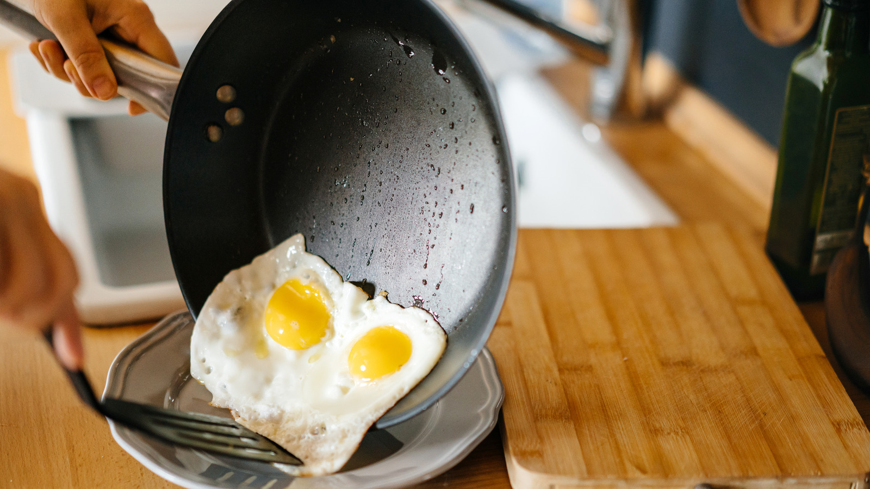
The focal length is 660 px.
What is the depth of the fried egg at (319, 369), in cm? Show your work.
Opposite edges: (227, 273), (382, 416)
Physical size: about 18.5 cm
Size in the image = sqrt((382 - 227)^2 + (416 - 273)^2) = 211 px
Depth = focal length * physical size / size in the image = 660 * 18.5 / 211 = 57.9 cm
